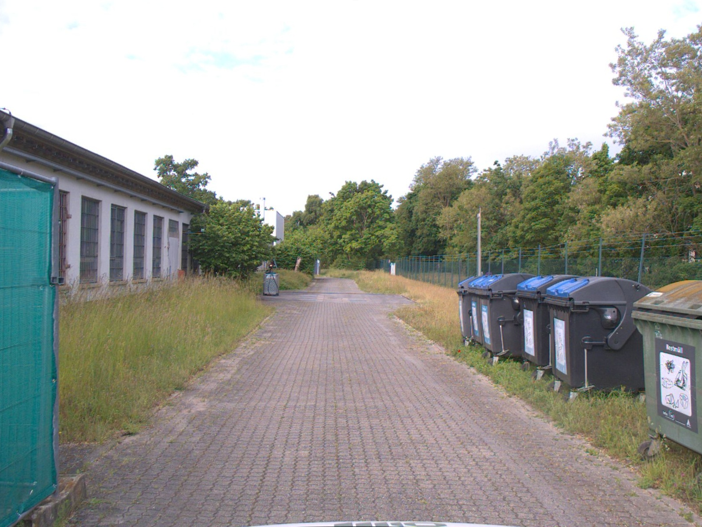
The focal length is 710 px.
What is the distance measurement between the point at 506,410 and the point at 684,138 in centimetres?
3616

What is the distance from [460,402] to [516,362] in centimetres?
226

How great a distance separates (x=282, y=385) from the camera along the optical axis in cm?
976

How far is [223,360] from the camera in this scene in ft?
39.4

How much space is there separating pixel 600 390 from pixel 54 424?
5797mm

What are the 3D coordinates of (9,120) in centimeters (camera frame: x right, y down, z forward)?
(-628, -251, 1305)

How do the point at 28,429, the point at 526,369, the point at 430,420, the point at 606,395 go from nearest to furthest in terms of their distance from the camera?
1. the point at 28,429
2. the point at 430,420
3. the point at 606,395
4. the point at 526,369

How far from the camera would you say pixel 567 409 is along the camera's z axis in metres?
7.55

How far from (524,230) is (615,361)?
184 ft

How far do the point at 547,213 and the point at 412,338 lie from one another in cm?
4702

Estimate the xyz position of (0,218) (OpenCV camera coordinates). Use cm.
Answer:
(-175, -22, 355)

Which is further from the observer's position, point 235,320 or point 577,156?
point 577,156

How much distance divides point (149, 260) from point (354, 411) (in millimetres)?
19209

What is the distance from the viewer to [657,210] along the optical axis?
40002 mm

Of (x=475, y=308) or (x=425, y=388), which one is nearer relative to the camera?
(x=425, y=388)

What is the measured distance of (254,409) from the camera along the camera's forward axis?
7868mm

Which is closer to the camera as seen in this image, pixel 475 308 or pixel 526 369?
pixel 526 369

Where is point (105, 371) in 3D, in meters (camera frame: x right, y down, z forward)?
(-2.96, 1.24, 8.57)

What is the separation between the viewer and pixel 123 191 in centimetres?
2138

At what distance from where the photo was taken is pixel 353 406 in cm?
803

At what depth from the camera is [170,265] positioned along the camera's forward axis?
28646 millimetres

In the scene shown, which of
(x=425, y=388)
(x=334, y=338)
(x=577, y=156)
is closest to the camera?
(x=425, y=388)

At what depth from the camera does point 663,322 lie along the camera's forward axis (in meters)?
5.51
